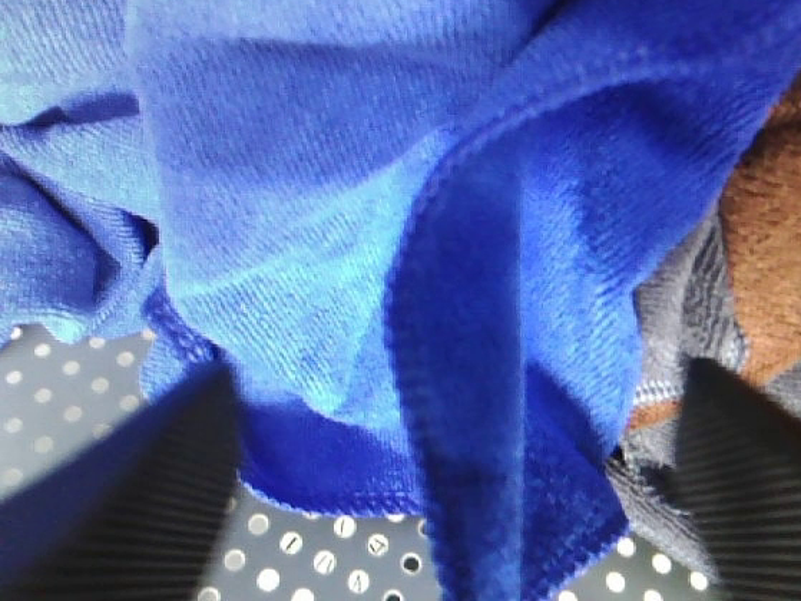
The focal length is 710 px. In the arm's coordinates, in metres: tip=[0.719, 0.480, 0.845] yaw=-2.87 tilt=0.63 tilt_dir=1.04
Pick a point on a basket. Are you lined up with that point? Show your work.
Basket: pixel (59, 360)
Where the gripper would land, going straight down: (529, 284)
Error right in the picture ~ -0.126 m
Error up in the picture ~ -0.069 m
Picture right, in the arm's axes = (cos(yaw), sin(yaw)) = (cos(-2.87), sin(-2.87)) = (-0.963, -0.268)
Picture up, in the arm's axes = (-sin(yaw), cos(yaw)) = (0.268, -0.963)
Move = error right * picture right + error up * picture up = -0.126 * (-0.963, -0.268) + (-0.069) * (0.268, -0.963) = (0.103, 0.100) m
Target = tip + move = (0.719, 0.480) + (0.103, 0.100) = (0.822, 0.580) m
Length of the move = sqrt(0.103**2 + 0.100**2) = 0.144 m
Lined up (within 0.02 m)? 0.144 >= 0.02, so no
